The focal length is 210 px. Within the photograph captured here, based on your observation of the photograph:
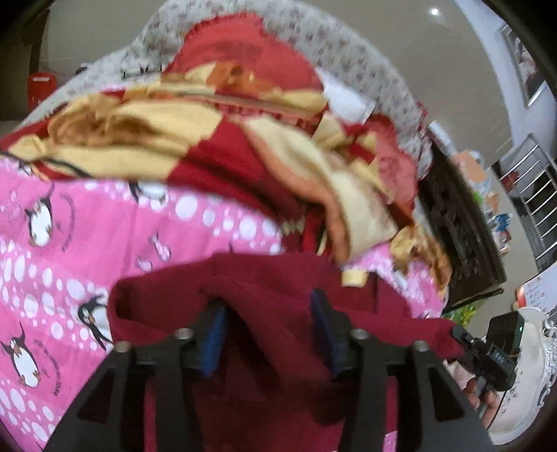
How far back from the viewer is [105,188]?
0.141 m

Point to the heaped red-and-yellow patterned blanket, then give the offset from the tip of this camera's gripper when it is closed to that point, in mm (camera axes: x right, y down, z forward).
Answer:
[195,139], offset (-73, -132, 55)

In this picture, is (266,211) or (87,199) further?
(266,211)

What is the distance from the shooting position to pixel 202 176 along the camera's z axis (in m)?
0.182

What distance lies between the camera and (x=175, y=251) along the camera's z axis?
162 millimetres

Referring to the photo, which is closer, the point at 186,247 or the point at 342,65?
the point at 186,247

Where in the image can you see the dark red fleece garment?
[279, 306]

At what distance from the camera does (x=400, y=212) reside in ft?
1.059

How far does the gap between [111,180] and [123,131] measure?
0.187 ft

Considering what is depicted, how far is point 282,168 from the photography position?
0.227m

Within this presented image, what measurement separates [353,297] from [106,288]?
0.236 metres

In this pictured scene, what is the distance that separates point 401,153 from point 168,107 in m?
0.842

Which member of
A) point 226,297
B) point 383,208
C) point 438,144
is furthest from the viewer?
point 438,144

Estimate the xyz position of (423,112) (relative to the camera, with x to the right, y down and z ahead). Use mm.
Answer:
(754, -615, 704)

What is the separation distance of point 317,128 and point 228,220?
0.790ft

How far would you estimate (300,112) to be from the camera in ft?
1.009

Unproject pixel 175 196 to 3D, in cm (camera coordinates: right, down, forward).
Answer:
(-8.2, -3.7, 17.3)

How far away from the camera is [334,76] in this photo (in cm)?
52.6

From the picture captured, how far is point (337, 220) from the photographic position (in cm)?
21.5
